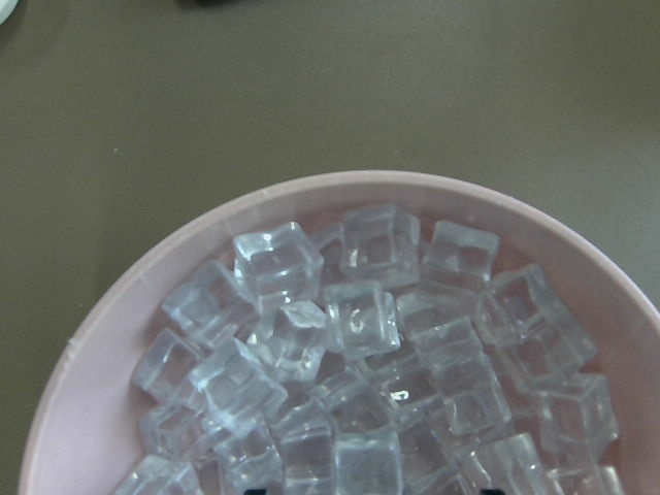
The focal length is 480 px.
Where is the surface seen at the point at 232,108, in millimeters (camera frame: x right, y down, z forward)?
(-49, -68, 236)

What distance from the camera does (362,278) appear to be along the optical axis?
17.1 centimetres

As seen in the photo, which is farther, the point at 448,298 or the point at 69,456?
the point at 448,298

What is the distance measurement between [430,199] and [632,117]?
0.161m

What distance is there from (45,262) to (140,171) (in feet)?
0.212

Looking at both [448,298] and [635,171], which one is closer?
[448,298]

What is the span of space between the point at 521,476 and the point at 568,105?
175mm

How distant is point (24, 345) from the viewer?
9.21 inches

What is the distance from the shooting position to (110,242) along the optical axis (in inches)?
9.25

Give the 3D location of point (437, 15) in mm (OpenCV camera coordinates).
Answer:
(53, -115, 239)

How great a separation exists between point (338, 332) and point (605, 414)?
0.320 ft

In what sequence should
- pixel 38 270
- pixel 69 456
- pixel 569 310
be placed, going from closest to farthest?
pixel 69 456
pixel 569 310
pixel 38 270

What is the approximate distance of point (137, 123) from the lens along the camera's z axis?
0.773ft

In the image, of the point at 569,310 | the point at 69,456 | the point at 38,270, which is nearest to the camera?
the point at 69,456

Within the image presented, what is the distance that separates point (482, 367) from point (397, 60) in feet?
0.500

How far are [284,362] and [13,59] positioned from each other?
20.4 cm

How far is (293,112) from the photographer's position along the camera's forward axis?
9.32 inches

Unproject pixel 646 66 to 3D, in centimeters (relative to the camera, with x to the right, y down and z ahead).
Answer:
(15.9, -9.1, 24.0)

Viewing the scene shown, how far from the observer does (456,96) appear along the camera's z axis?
23.8 cm

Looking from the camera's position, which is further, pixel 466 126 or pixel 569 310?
pixel 466 126

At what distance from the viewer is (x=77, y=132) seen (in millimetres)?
235

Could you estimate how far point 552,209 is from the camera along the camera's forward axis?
9.38 inches

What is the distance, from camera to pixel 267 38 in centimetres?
23.7
